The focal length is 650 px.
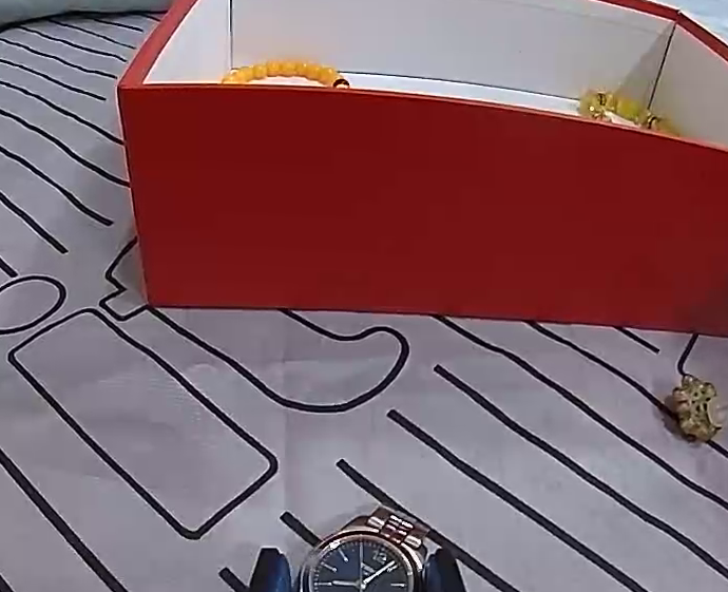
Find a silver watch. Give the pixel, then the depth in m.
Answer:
(353, 587), 0.116 m

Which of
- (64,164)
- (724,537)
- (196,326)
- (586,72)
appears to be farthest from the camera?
(586,72)

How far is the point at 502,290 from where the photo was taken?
0.576ft

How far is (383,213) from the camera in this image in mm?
158

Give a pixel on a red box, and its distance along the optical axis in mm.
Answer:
(459, 212), 158 mm

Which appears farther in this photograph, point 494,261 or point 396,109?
point 494,261

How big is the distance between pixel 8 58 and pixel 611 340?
349 millimetres

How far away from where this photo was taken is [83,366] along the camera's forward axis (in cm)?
15.6

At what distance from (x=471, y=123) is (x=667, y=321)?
9.4 cm

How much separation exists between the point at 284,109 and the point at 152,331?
7.0 centimetres

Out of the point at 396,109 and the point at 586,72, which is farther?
the point at 586,72

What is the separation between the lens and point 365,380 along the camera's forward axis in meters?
0.161

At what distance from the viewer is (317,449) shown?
145 mm

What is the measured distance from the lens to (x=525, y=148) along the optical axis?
14.5 cm

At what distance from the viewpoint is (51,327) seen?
0.541 ft

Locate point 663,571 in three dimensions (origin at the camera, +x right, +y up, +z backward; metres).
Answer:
(0.070, -0.061, -0.128)

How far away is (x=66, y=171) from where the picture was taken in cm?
22.6

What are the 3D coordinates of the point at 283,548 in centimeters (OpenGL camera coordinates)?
(-1.7, -5.1, -12.5)
